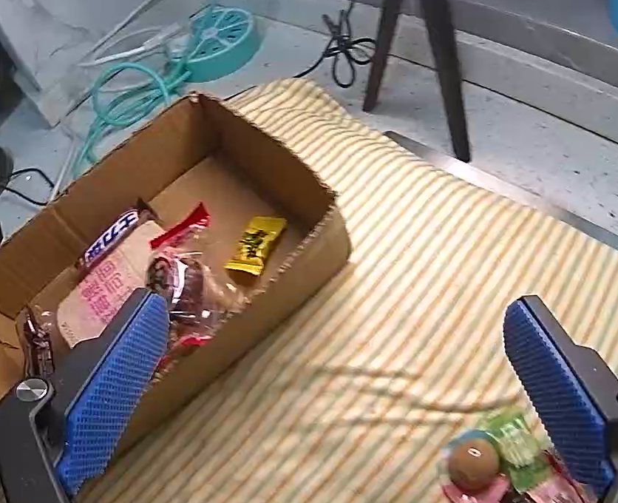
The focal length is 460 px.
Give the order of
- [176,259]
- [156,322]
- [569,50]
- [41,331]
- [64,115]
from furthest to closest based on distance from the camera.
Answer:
[64,115]
[569,50]
[41,331]
[176,259]
[156,322]

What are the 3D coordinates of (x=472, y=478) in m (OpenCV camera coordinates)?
(0.080, 0.120, 0.202)

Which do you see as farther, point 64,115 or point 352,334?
point 64,115

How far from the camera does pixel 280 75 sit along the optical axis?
0.463 metres

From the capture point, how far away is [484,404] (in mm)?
230

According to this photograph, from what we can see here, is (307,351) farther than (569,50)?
No

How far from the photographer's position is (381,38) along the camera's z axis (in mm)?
327

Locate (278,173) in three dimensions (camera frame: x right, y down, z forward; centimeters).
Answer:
(-2.0, -5.1, 29.5)

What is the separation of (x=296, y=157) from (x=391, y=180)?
3.59 inches

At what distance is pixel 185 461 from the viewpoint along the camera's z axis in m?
0.251

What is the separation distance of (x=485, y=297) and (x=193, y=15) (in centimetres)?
55.9

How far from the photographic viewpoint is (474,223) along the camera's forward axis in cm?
29.1

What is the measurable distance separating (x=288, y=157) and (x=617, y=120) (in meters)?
0.279

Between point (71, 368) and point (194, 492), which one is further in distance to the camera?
point (194, 492)

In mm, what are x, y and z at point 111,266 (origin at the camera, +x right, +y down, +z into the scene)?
(-126, 13, 274)

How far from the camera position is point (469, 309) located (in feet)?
0.856

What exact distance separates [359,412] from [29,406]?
20.0cm

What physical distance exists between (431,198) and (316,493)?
207 mm

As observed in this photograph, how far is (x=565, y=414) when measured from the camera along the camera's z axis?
0.078m

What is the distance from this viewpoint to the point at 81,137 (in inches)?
19.18

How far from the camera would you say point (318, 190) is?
0.846 ft

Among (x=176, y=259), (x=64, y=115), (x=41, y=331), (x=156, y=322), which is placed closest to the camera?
(x=156, y=322)

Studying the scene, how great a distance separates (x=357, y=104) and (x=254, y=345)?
25.2cm
